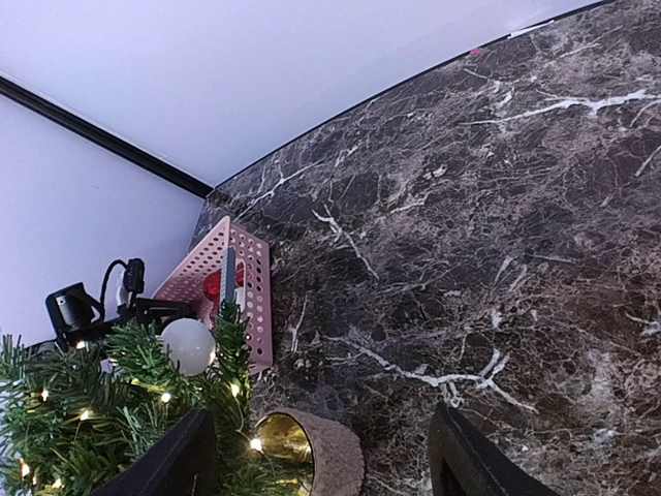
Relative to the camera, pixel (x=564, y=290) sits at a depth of 21.0 cm.
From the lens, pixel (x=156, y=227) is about 81.5 cm away.
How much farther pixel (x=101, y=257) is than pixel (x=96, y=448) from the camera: 55.9 cm.
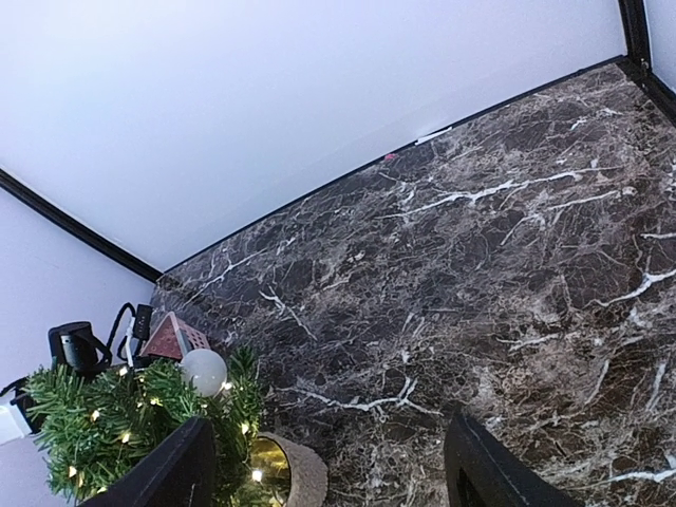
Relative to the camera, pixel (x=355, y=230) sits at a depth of 52.0 cm.
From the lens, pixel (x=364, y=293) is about 45.0 cm away.
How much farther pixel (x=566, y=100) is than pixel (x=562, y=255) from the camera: 7.6 cm.
